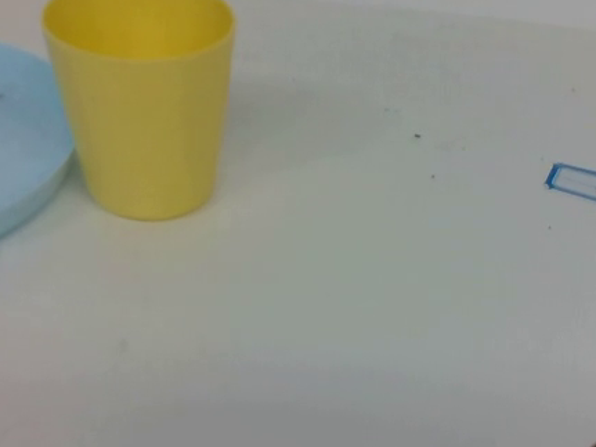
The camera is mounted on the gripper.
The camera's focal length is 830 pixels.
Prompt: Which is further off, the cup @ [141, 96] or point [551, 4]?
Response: The more distant is point [551, 4].

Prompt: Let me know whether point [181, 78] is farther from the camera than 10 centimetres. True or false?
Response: True

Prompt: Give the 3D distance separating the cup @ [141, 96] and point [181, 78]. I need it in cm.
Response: Approximately 1.7 centimetres.

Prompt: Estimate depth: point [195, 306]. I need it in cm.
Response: The depth is 33.8 centimetres.

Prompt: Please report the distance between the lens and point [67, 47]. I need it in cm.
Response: It's 32.0 centimetres away.

